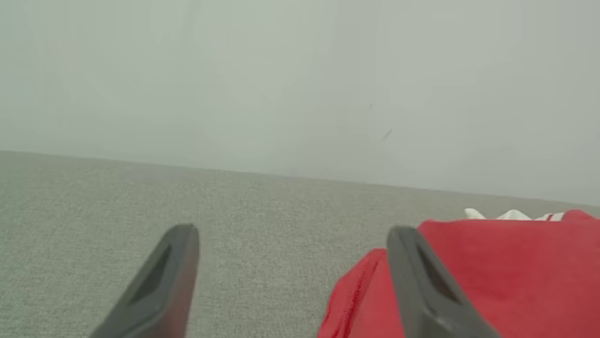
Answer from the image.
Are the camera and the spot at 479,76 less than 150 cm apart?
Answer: Yes
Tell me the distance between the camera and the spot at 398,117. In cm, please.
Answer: The camera is 64.5 cm from the spot at 398,117.
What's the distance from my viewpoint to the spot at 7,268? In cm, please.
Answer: It's roughly 26.6 cm from the lens.
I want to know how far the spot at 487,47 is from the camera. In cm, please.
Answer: It's 62.6 cm away.
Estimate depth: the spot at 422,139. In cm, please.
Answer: Roughly 66.2 cm from the viewpoint.
